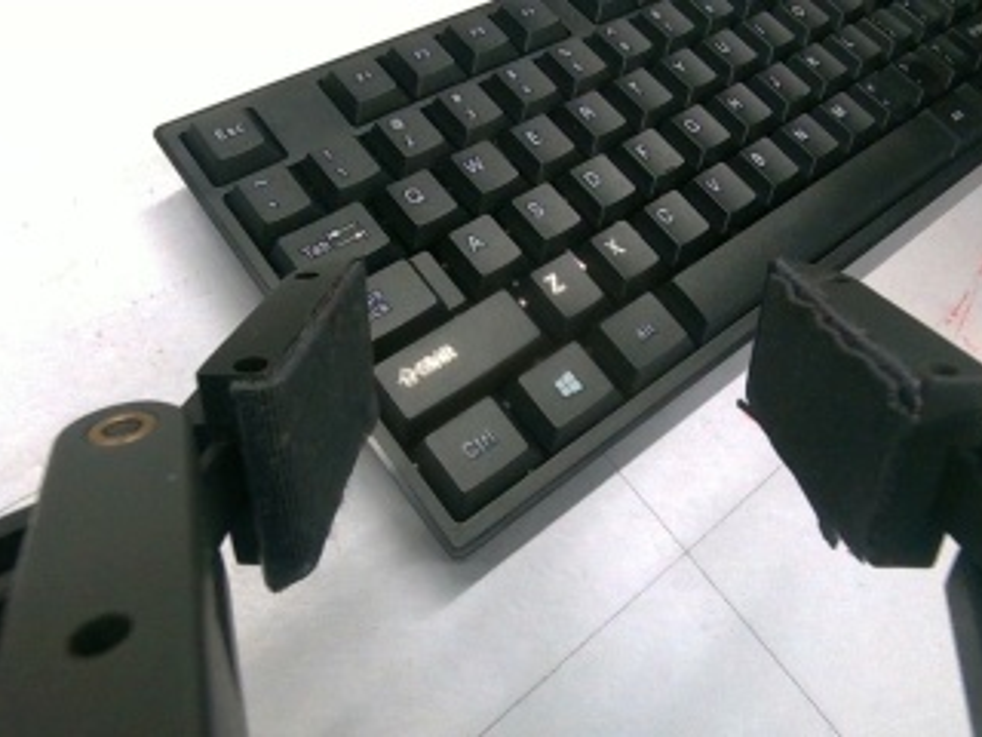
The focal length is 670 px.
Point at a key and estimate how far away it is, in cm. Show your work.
Pixel: (458, 360)
Endpoints: (434, 332), (474, 397)
Size in pixels = sqrt((474 - 434)^2 + (397 - 332)^2) = 76 px
Real size ≈ 1.7 cm
Depth = focal length * real size / size in pixels = 670 * 1.7 / 76 = 15.0 cm
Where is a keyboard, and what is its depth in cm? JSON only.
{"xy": [566, 158], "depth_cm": 17.3}
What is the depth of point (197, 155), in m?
0.16
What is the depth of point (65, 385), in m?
0.14
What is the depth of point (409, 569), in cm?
13.8
